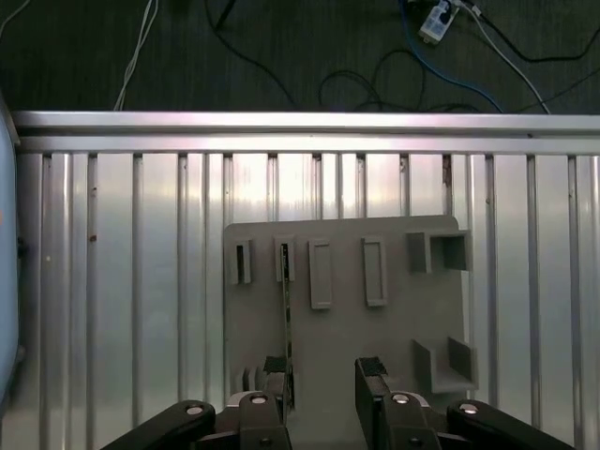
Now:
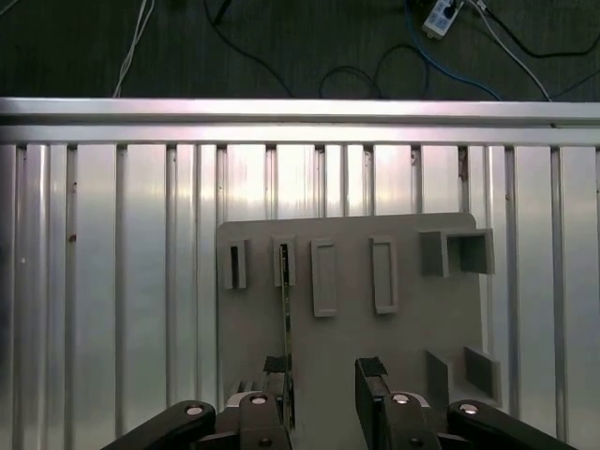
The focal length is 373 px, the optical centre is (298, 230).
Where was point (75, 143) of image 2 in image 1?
[95, 152]
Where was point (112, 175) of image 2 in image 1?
[129, 181]
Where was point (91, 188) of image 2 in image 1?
[110, 193]
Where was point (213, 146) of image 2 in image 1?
[220, 155]
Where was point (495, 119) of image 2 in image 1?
[476, 130]
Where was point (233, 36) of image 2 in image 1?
[235, 41]
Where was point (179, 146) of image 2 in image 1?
[189, 155]
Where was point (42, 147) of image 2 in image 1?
[66, 156]
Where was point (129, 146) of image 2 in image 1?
[144, 155]
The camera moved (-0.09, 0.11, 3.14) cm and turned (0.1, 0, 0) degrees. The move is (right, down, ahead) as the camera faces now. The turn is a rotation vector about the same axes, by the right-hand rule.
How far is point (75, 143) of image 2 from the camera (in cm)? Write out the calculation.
Match in image 1: (95, 152)
Lens distortion: small
Corrected for the turn = (95, 152) rotated by (-0.1, 0, 0) degrees = (95, 153)
Parallax in x = 95 - 75 = 20 px
Pixels from centre = 95 - 298 = -203 px
Depth = (focal length × move right - pixels from centre × move ahead) / parallax = (373 × (-0.09) - (-203) × 3.14) / 20 = (-33.57 - (-637.42)) / 20 = 603.85 / 20 = 30.2 cm
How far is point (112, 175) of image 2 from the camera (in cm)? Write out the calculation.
Match in image 1: (129, 181)
Lens distortion: small
Corrected for the turn = (129, 181) rotated by (-0.1, 0, 0) degrees = (129, 182)
Parallax in x = 129 - 112 = 17 px
Pixels from centre = 129 - 298 = -169 px
Depth = (focal length × move right - pixels from centre × move ahead) / parallax = (373 × (-0.09) - (-169) × 3.14) / 17 = (-33.57 - (-530.66)) / 17 = 497.09 / 17 = 29.2 cm
